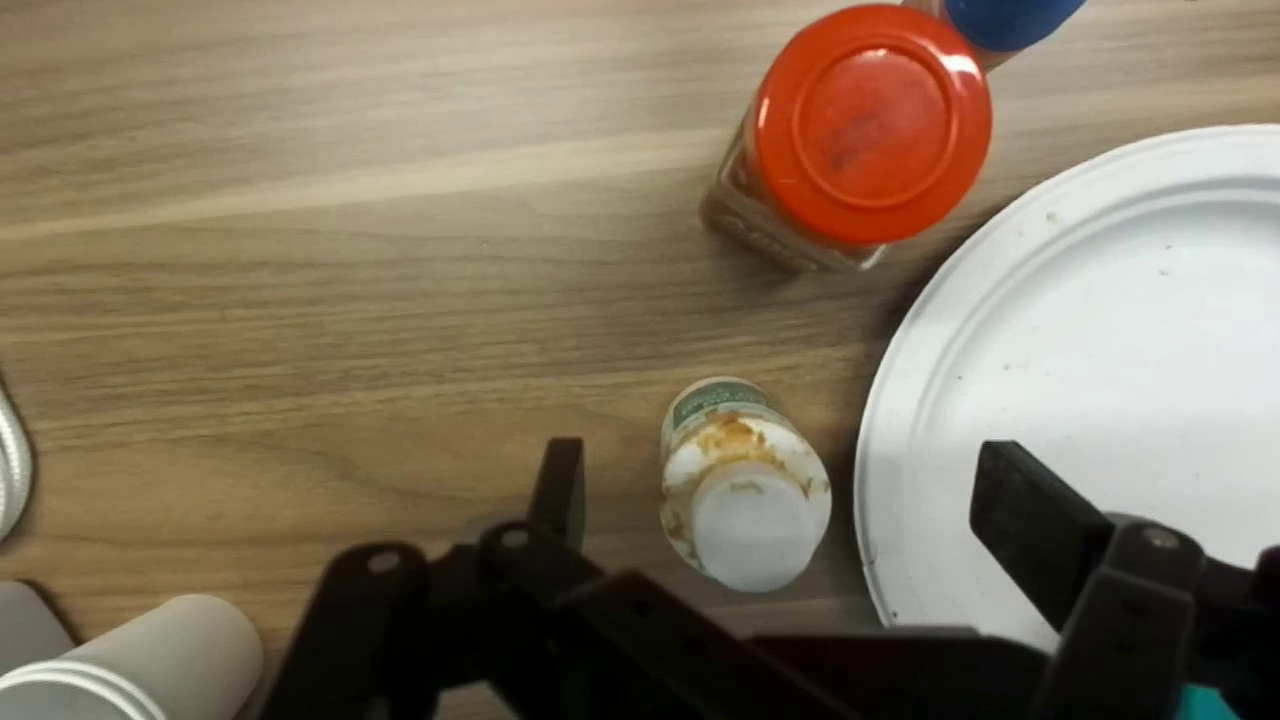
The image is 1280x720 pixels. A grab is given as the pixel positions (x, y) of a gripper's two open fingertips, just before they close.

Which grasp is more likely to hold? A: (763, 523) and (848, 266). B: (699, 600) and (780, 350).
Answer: B

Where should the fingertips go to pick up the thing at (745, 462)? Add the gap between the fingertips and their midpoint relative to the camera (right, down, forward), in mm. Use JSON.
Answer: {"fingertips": [[621, 520], [855, 437]], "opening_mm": 63, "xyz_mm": [24, 29, 185]}

